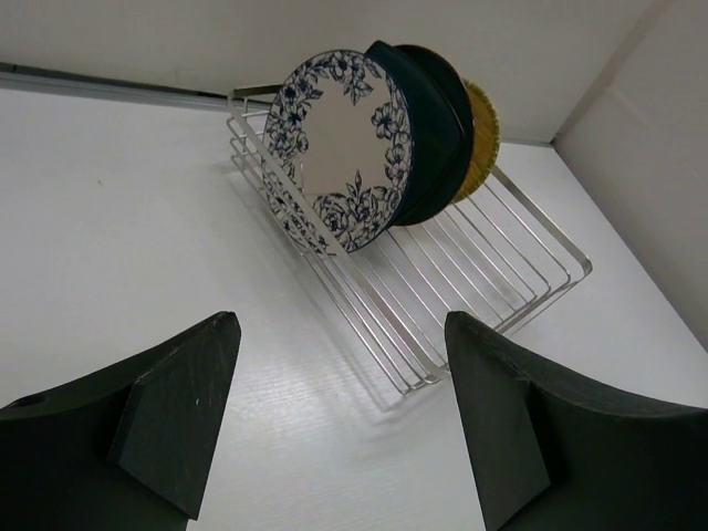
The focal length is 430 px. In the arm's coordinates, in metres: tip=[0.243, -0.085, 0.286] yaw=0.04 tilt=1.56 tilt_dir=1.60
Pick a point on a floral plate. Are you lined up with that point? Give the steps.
Floral plate: pixel (337, 124)
Spot straight below the gripper: (237, 489)
Offset right in the picture ≈ 0.034 m
Offset up in the picture ≈ 0.330 m
Picture right, in the arm's axes = (cos(yaw), sin(yaw)) = (cos(0.04), sin(0.04)) = (0.999, 0.040)
Picture up, in the arm's axes = (-sin(yaw), cos(yaw)) = (-0.040, 0.999)
Move = offset right · picture right + offset up · picture up = 0.034 · (0.999, 0.040) + 0.330 · (-0.040, 0.999) = (0.021, 0.331) m
Goal = tip + move = (0.243, -0.085) + (0.021, 0.331) = (0.264, 0.246) m
Length of the move = √(0.021² + 0.331²) = 0.332 m
Lined up (within 0.02 m)? 0.332 ≥ 0.02, so no
